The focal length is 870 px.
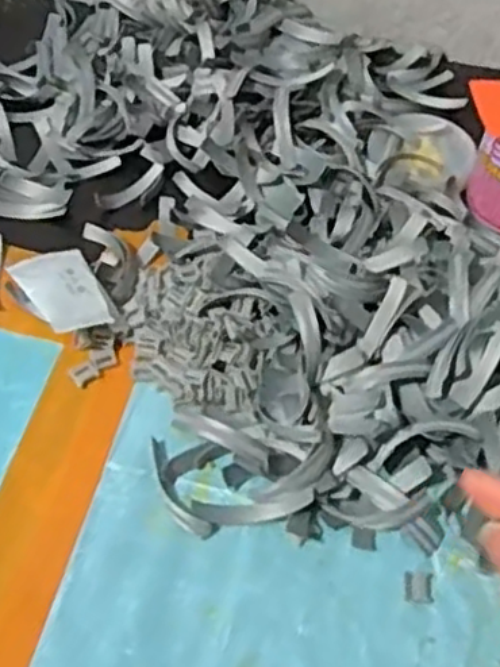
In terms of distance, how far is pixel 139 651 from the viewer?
36.1 cm

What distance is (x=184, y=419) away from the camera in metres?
0.423

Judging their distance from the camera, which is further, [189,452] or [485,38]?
[485,38]

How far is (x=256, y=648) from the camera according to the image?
0.365 m

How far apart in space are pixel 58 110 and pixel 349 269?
22.8 centimetres

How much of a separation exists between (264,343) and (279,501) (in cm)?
8.2

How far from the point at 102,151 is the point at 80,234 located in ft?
0.238

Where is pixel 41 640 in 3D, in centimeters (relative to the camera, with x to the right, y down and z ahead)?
(-8.5, 12.4, 36.0)

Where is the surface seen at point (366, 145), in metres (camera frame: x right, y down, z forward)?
(0.073, -0.118, 0.538)

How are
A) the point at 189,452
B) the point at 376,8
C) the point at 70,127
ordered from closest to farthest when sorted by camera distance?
the point at 189,452 → the point at 70,127 → the point at 376,8

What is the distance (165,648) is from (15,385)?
149 millimetres

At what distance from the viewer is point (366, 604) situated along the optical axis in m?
0.379

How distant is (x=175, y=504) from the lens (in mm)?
399

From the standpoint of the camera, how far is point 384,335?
0.432 meters

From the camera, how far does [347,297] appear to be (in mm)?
443

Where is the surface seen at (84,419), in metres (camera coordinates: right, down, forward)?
(-0.081, 0.041, 0.423)

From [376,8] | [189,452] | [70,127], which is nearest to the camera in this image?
[189,452]

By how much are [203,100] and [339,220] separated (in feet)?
0.418

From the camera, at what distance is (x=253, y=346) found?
437mm

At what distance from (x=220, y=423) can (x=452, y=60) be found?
34.7 centimetres

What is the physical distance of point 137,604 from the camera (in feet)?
1.222
